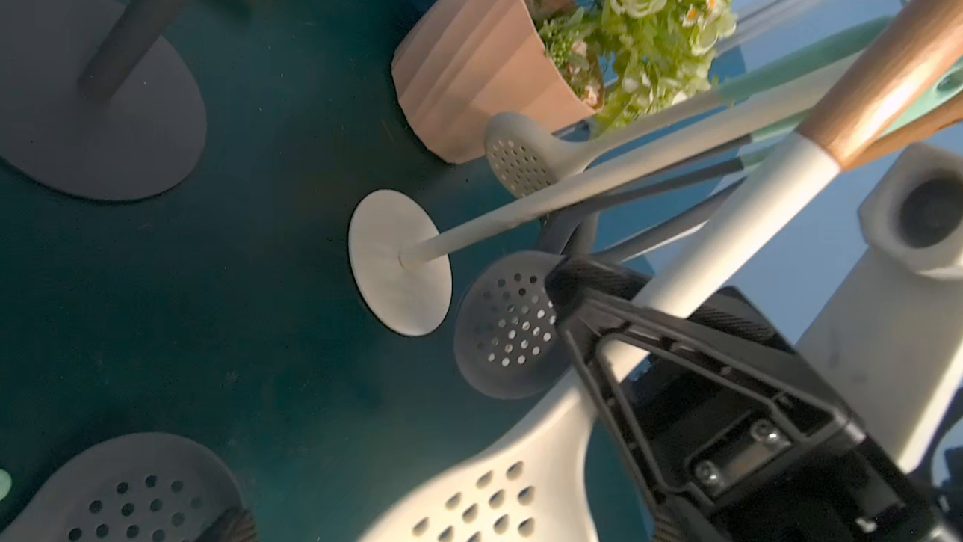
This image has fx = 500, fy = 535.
**Question:** Distance between end-effector fingertips and the flower pot near [470, 50] in centimeters?
**Answer:** 44.5 cm

